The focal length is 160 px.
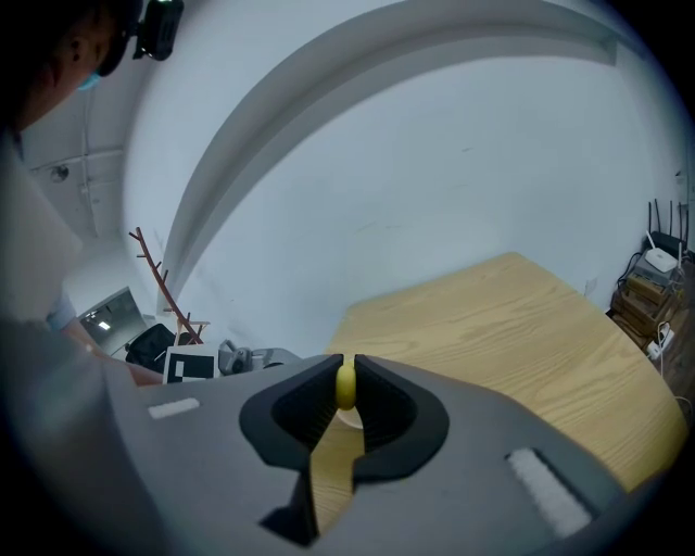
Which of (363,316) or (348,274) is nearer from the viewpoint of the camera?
(363,316)

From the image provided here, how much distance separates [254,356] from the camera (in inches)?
7.42

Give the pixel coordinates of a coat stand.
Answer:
(163,288)

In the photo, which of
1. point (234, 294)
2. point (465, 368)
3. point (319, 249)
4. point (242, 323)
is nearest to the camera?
point (465, 368)

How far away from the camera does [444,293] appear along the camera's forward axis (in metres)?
0.400

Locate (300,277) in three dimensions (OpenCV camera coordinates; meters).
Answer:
(-0.198, 0.006, 0.651)

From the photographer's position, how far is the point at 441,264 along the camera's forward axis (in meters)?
0.479

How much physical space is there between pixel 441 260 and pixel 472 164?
11.74 inches

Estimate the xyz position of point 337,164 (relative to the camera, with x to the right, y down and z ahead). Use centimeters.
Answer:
(-3.5, -33.7, 43.9)

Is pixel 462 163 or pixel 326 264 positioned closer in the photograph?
pixel 462 163

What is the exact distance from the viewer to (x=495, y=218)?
1.234 ft

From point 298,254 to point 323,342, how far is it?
458mm

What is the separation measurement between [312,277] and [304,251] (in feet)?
0.352

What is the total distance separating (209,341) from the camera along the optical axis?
1.357m

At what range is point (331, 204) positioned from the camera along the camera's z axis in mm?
497

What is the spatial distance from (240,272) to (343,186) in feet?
2.148

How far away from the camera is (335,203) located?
0.493m

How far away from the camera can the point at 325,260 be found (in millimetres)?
586
